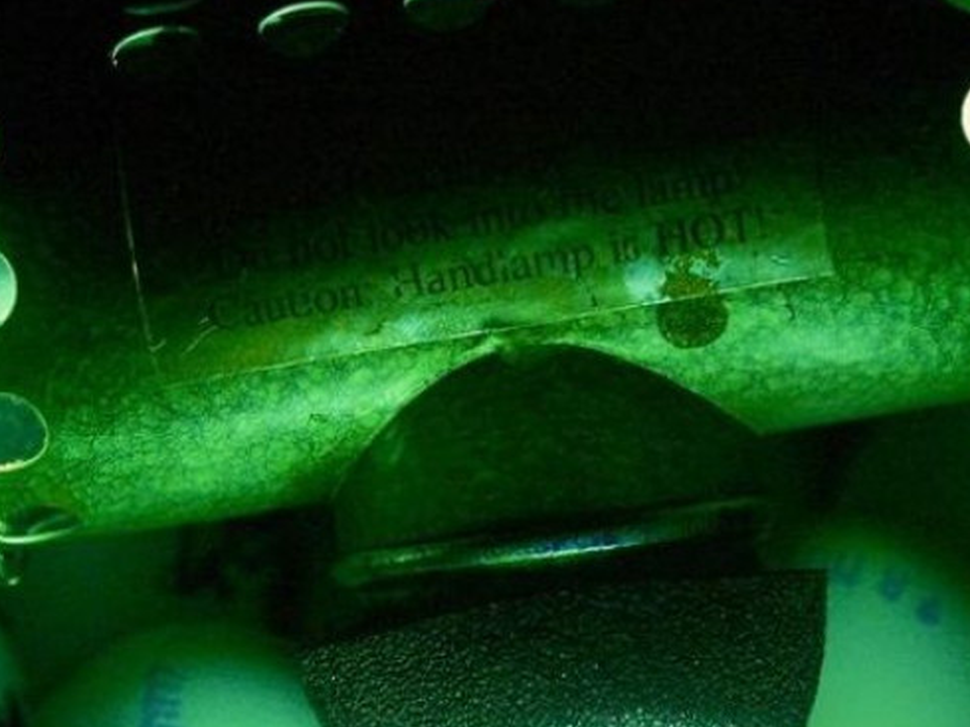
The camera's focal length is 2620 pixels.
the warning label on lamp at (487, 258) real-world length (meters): 0.070
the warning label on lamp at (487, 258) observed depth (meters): 0.272
